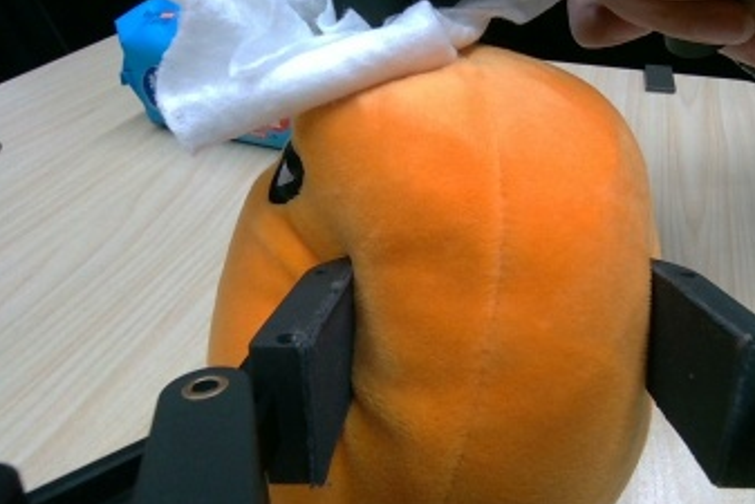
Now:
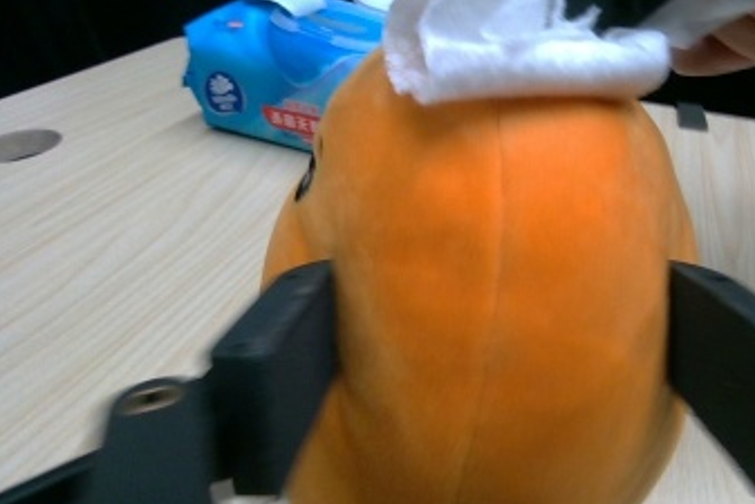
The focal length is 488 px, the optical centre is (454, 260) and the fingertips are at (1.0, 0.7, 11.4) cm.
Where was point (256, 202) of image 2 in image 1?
[203, 203]
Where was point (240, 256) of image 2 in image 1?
[184, 262]
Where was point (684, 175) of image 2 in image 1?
[648, 142]
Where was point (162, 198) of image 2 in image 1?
[106, 204]
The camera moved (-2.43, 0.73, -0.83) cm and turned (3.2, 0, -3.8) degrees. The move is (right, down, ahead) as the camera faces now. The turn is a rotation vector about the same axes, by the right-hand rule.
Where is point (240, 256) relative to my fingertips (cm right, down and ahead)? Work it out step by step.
Same point in image 1: (184, 262)
Lens distortion: small
Corrected for the turn = (184, 262) rotated by (-3.2, 0, 3.8) degrees = (183, 271)
Parallax in x = 183 − 240 = -57 px
Pixels from centre = 183 − 454 = -271 px
Depth = (focal length × move right − pixels from centre × move ahead) / parallax = (488 × (-2.43) − (-271) × (-0.83)) / (-57) = (-1185.84 − 224.93) / (-57) = -1410.77 / (-57) = 24.8 cm
Right of the camera = (x − centre x) × depth / focal length = (240 − 454) × 24.8 / 488 = -10.9 cm
Down from the camera = (y − centre y) × depth / focal length = (256 − 260) × 24.8 / 488 = -0.2 cm
From the fingertips = (right, down, depth) − fingertips = (-10.9, -0.2, 24.8) − (1.0, 0.7, 11.4) = (-11.9, -0.9, 13.4) cm
Between the fingers? no
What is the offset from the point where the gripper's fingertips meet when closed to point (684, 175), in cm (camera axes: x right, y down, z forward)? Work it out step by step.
Same point in image 1: (648, 142)
Lens distortion: small
Corrected for the turn = (648, 142) rotated by (-3.2, 0, 3.8) degrees = (652, 183)
Parallax in x = 652 − 684 = -32 px
Pixels from centre = 652 − 454 = 198 px
Depth = (focal length × move right − pixels from centre × move ahead) / parallax = (488 × (-2.43) − 198 × (-0.83)) / (-32) = (-1185.84 − (-164.34)) / (-32) = -1021.5 / (-32) = 31.9 cm
Right of the camera = (x − centre x) × depth / focal length = (684 − 454) × 31.9 / 488 = 15.0 cm
Down from the camera = (y − centre y) × depth / focal length = (175 − 260) × 31.9 / 488 = -5.6 cm
From the fingertips = (right, down, depth) − fingertips = (15.0, -5.6, 31.9) − (1.0, 0.7, 11.4) = (14.0, -6.3, 20.5) cm
Between the fingers? no
